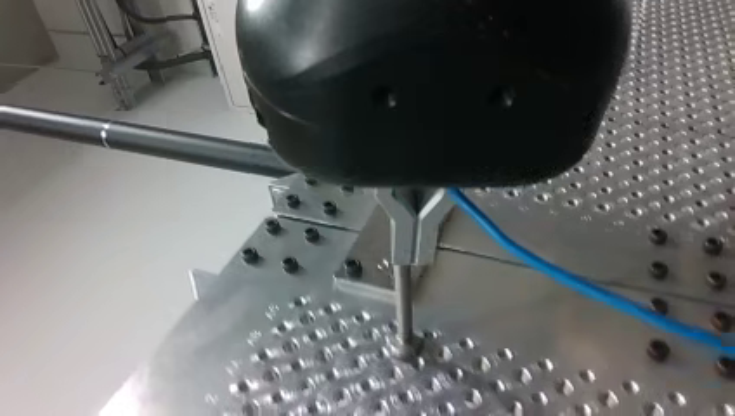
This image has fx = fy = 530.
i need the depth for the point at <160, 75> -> 2188 mm.
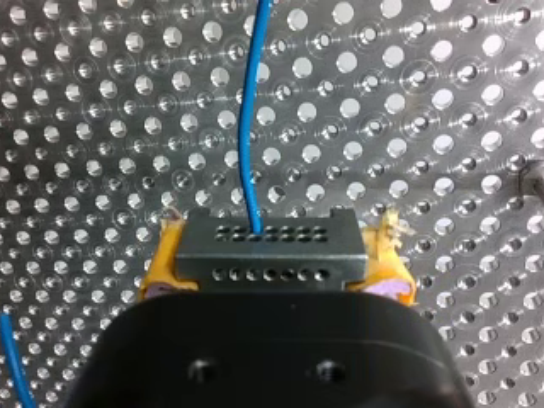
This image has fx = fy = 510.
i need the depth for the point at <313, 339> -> 77 mm.
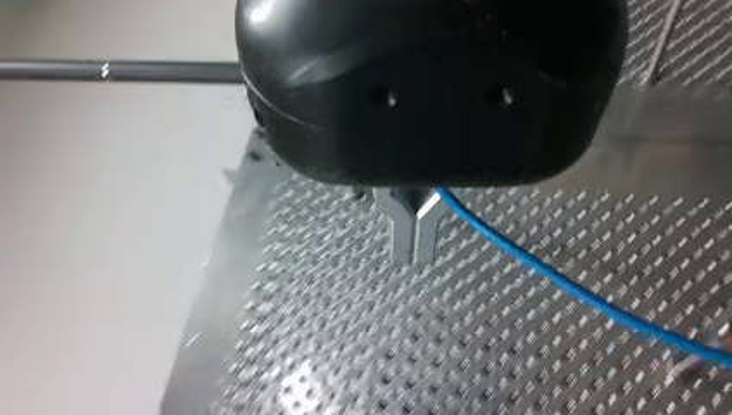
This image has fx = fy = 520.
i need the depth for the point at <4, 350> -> 511 mm.
